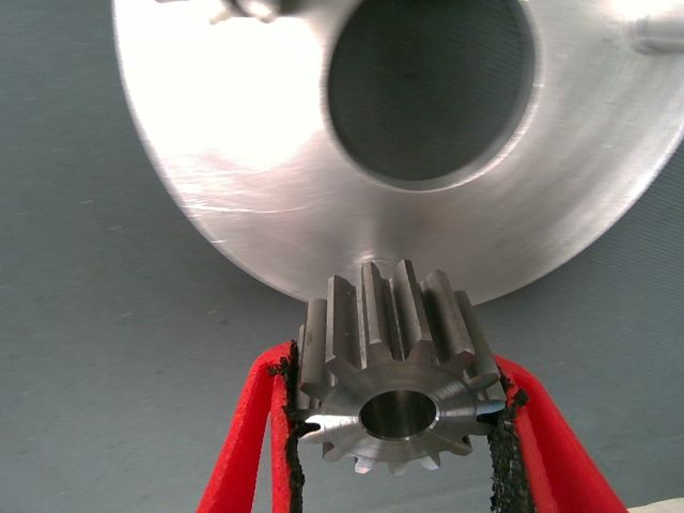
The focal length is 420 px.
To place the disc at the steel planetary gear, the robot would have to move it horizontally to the right in the image.
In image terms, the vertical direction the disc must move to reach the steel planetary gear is down.
